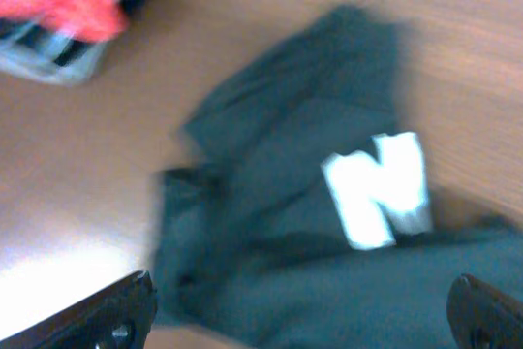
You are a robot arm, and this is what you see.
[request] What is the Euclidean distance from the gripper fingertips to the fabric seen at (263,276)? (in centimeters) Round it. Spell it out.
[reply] Seventeen centimetres.
